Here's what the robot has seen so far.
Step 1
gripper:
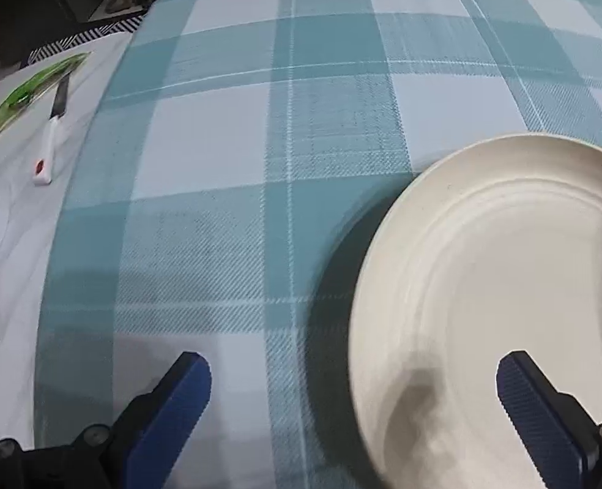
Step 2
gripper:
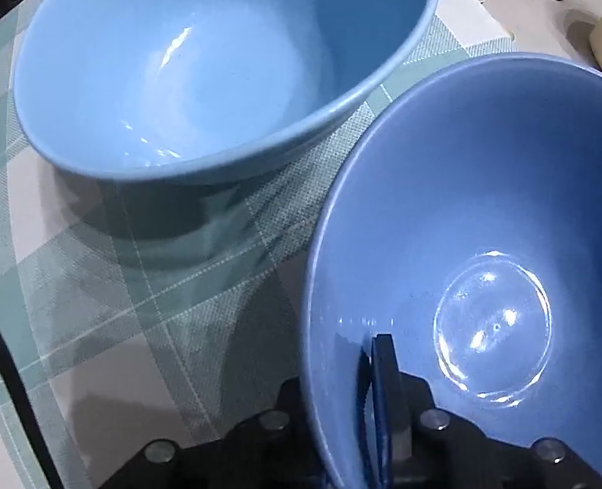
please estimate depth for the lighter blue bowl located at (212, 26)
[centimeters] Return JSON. {"estimate_cm": 18.6}
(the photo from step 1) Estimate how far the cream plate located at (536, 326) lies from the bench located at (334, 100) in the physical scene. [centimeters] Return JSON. {"estimate_cm": 15.9}
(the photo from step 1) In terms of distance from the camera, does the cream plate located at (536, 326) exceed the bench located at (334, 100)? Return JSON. {"estimate": false}
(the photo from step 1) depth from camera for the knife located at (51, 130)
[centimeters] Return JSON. {"estimate_cm": 34.5}
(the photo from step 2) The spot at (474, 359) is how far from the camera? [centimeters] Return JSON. {"estimate_cm": 13.8}
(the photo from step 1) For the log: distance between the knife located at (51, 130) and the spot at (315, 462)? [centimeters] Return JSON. {"estimate_cm": 42.0}
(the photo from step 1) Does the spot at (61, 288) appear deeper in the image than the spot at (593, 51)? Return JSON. {"estimate": false}
